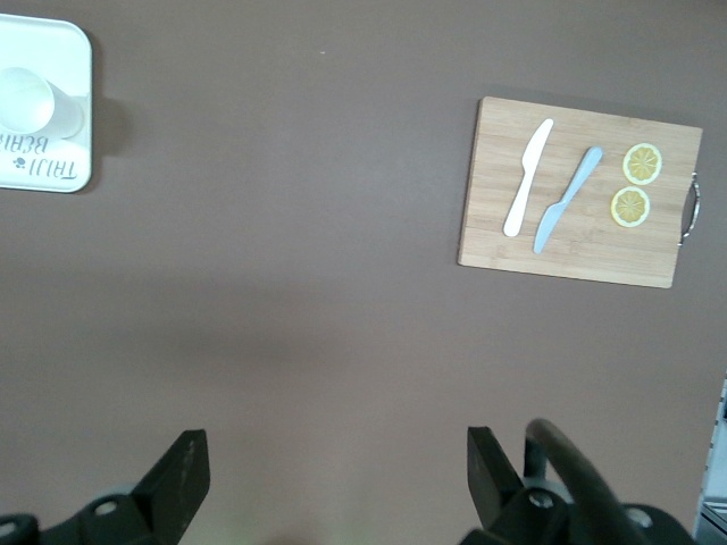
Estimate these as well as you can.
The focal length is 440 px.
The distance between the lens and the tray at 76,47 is 58cm.
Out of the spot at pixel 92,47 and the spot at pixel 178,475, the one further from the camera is the spot at pixel 92,47.
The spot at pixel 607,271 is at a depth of 65cm.
